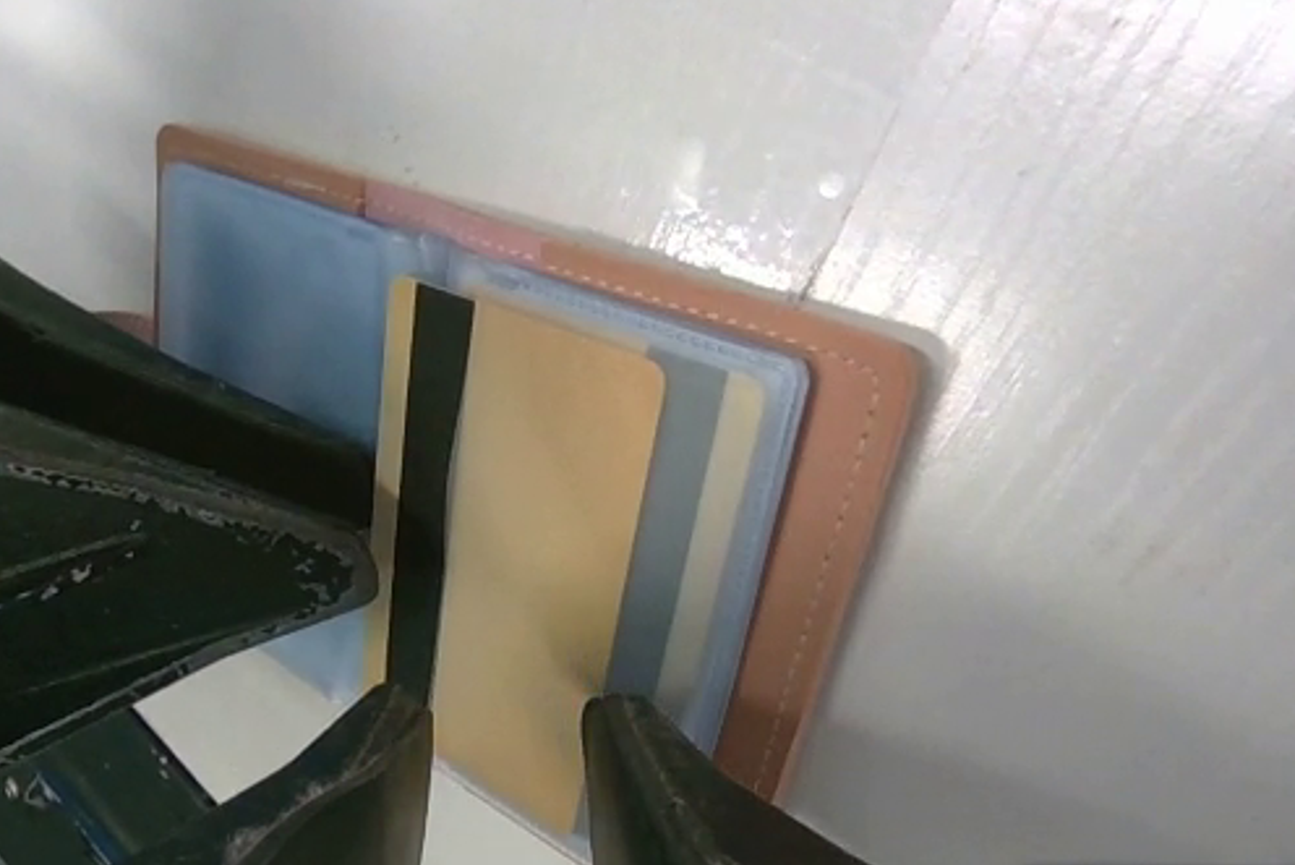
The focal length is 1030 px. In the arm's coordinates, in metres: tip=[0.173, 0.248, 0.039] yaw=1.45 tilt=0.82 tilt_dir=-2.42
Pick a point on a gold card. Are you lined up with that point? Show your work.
Gold card: at (560, 482)
Spot straight below the gripper: (599, 650)
Error right in the image ≈ -0.008 m
Error up in the image ≈ 0.026 m
Image right, in the arm's axes = (cos(yaw), sin(yaw)) = (cos(1.45), sin(1.45)) = (0.121, 0.993)
Image up, in the arm's axes = (-sin(yaw), cos(yaw)) = (-0.993, 0.121)
Move = error right × image right + error up × image up = -0.008 × (0.121, 0.993) + 0.026 × (-0.993, 0.121) = (-0.027, -0.005) m
Target = tip + move = (0.173, 0.248) + (-0.027, -0.005) = (0.146, 0.243) m
Distance to move = √((-0.027)² + (-0.005)²) = 0.027 m
Lined up (within 0.02 m)? 0.027 ≥ 0.02, so no
